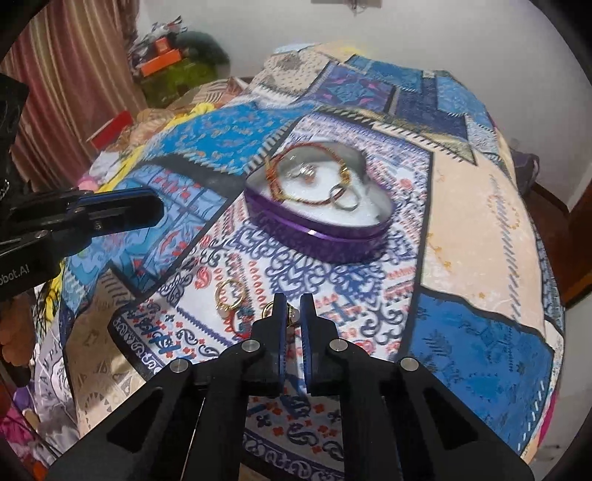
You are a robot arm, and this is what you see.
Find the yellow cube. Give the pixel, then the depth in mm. no yellow cube in this image
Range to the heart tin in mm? 134
